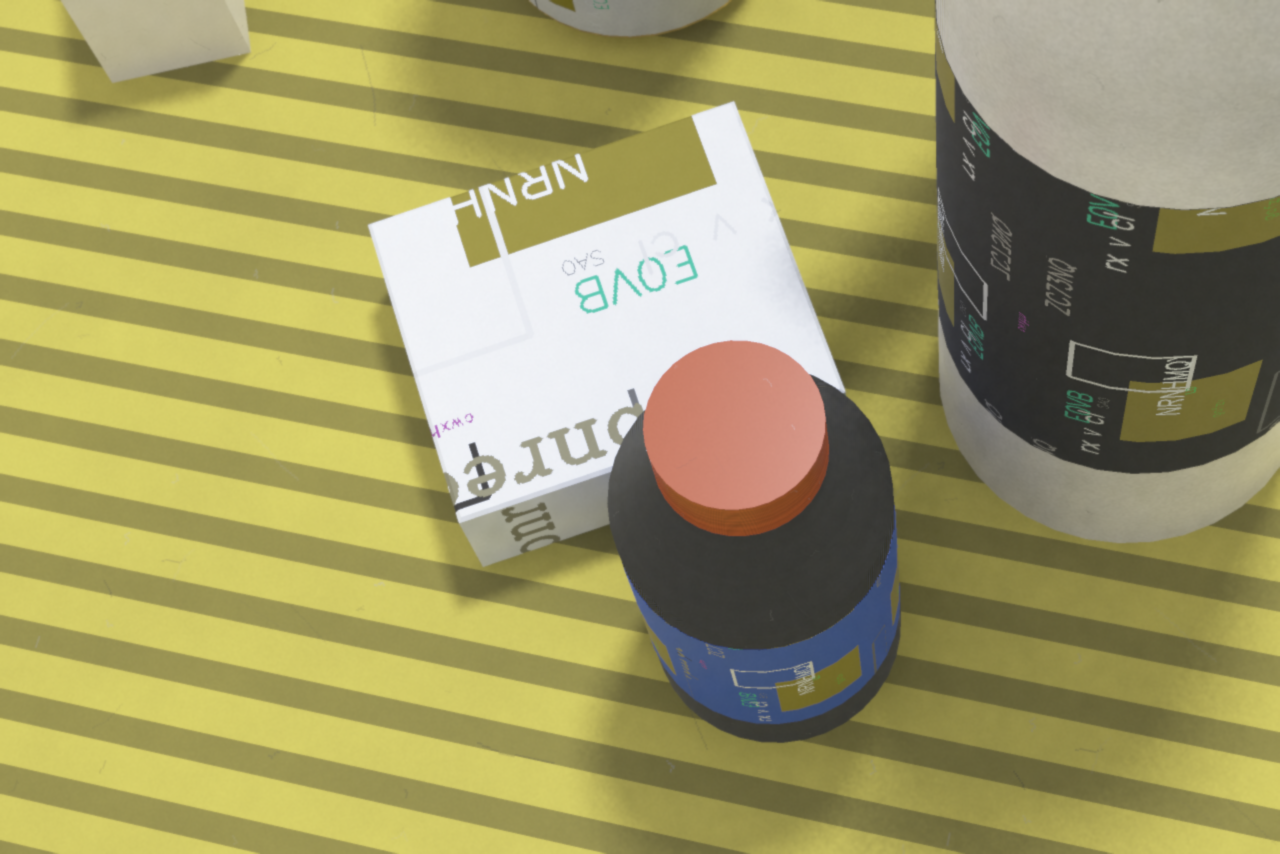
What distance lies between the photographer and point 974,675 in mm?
493

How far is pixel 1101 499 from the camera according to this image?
47.9 centimetres

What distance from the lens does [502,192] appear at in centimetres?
51.4

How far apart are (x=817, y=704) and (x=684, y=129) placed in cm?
12.6

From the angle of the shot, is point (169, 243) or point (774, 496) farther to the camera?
point (169, 243)

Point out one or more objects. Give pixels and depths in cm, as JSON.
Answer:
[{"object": "box", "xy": [583, 313], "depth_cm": 50.2}]

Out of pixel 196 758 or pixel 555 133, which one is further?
pixel 555 133

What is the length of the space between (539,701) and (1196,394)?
0.500ft

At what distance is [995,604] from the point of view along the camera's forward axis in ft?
1.635

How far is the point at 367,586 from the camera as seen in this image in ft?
1.692

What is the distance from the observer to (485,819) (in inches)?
19.45

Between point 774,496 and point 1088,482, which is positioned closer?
point 774,496

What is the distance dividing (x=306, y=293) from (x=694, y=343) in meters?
0.098

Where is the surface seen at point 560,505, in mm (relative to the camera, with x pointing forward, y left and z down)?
(496, 16, 16)

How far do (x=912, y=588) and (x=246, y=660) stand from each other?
140mm

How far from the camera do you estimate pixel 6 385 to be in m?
0.544

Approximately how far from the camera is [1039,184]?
372mm

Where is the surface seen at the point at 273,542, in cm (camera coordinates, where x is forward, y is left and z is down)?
(52.2, 7.8, 2.5)
